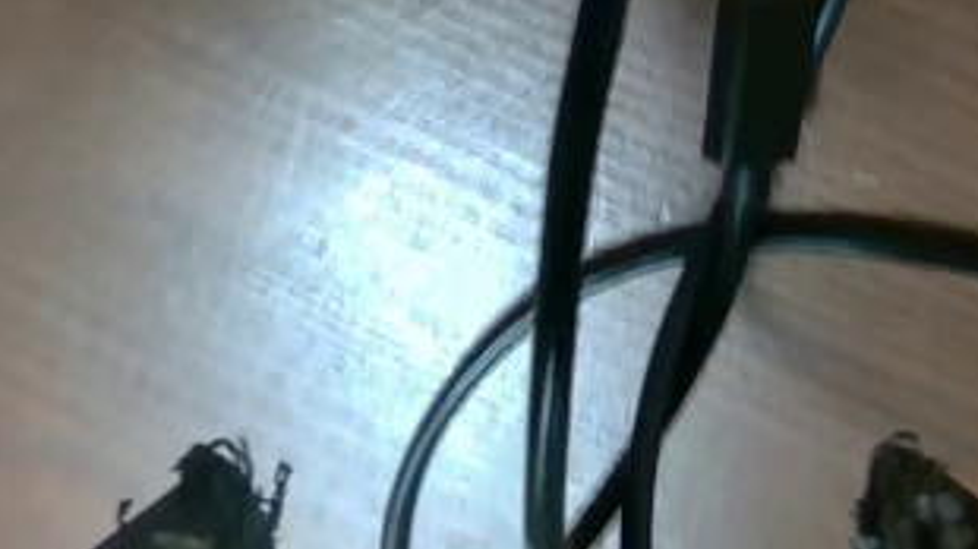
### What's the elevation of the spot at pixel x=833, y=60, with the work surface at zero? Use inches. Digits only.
0.0

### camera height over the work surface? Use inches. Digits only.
6.4

